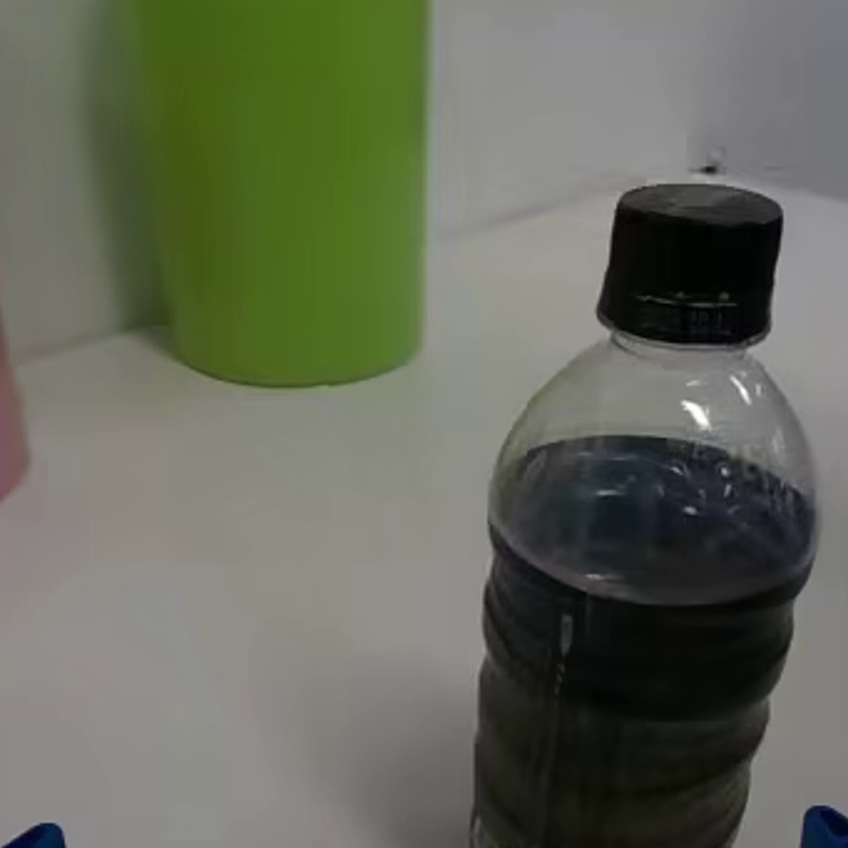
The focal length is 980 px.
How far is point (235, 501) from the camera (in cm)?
45.1
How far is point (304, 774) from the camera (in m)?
0.311
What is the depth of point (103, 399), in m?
0.537
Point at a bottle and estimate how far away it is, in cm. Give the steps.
Location: (652, 545)
Opposite edges: (493, 566), (801, 585)
Size in the image = sqrt((801 - 493)^2 + (585 - 566)^2) = 309 px
Real size ≈ 6.2 cm
Distance from the camera = focal length * real size / size in the image = 980 * 6.2 / 309 = 19.7 cm
